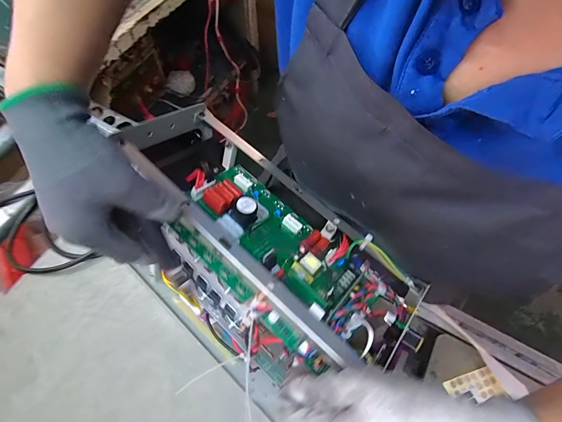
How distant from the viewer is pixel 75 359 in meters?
0.474

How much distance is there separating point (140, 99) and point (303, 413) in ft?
3.971

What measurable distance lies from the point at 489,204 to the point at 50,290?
60.6cm

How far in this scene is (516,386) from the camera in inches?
16.58

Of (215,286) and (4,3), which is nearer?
(215,286)

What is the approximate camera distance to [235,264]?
0.884ft

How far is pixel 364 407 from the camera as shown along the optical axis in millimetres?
185

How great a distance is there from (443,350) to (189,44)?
4.247ft

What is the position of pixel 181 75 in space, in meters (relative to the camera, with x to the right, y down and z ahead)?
(-0.372, -0.505, 1.162)

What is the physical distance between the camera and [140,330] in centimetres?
48.7

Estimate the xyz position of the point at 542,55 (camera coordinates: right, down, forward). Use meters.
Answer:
(0.137, -0.082, 0.164)

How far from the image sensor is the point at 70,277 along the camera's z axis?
511 mm

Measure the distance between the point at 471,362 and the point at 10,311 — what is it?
0.726 meters

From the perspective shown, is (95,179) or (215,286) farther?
(215,286)

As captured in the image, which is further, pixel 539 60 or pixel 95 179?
pixel 95 179

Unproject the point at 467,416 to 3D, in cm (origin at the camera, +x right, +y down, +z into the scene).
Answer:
(10.2, 11.3, 17.1)

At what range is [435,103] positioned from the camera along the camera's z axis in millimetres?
193

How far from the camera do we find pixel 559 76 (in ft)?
0.523

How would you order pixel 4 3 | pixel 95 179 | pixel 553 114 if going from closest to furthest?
pixel 553 114, pixel 95 179, pixel 4 3

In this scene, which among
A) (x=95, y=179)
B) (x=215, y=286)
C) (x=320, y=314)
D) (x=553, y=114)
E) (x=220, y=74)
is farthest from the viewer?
(x=220, y=74)

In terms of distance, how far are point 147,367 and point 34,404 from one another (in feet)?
0.529

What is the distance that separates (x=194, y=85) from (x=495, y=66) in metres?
1.217

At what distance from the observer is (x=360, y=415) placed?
0.183 metres
